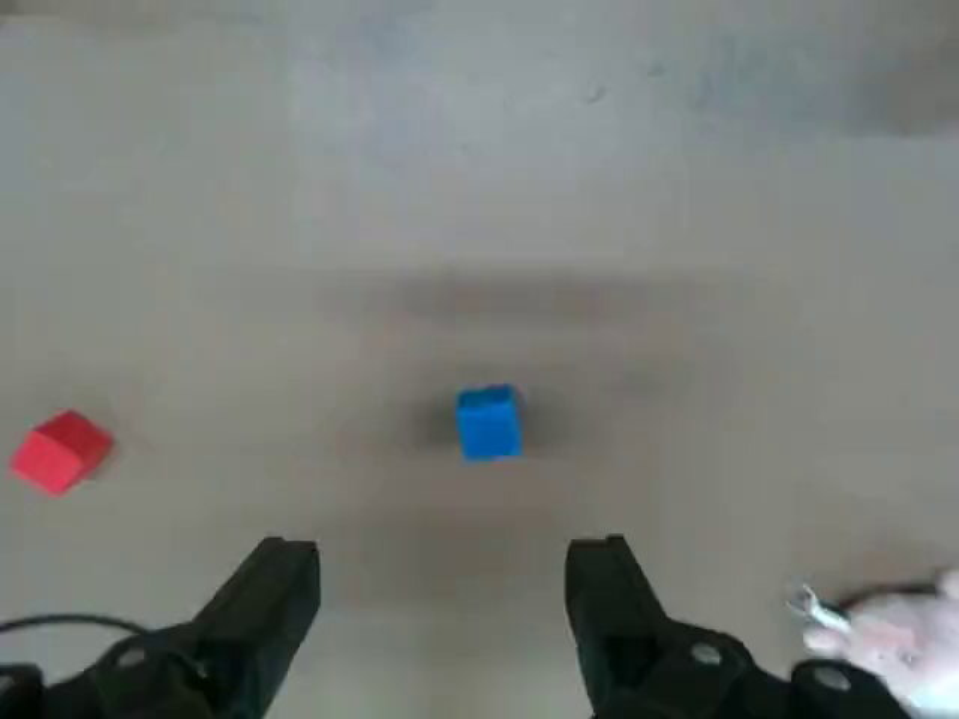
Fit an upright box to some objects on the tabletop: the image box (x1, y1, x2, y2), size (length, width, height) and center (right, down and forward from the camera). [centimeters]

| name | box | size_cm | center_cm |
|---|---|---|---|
| blue cube | [456, 385, 521, 461] | [4.0, 3.8, 3.4] | [0.7, 3.9, 37.7] |
| red cube | [10, 410, 114, 496] | [4.2, 3.9, 3.6] | [-27.3, 6.1, 38.5] |

